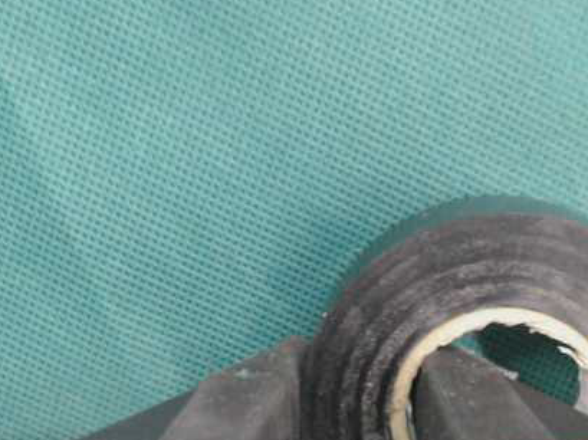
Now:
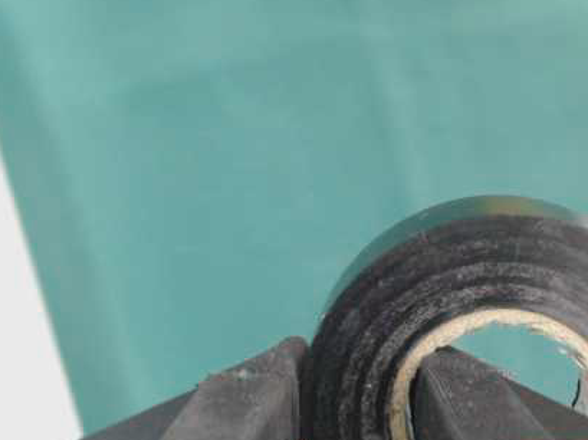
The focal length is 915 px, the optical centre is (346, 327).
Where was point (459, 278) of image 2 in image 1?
moved
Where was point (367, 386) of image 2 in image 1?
moved
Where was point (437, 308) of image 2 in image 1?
moved
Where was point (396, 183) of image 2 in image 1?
[1, 101]
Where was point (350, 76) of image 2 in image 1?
out of view
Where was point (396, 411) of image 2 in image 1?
moved
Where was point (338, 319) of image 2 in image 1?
moved
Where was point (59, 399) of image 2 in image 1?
out of view
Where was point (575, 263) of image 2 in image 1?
moved
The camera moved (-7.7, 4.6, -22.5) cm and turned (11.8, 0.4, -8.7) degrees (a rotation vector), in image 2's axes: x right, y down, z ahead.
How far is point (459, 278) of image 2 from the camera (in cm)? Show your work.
In image 1: it moved, so can't triangulate
Depth by eye ~ 14.0 cm
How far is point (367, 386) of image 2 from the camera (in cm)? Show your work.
In image 1: it moved, so can't triangulate
Depth by eye ~ 14.7 cm
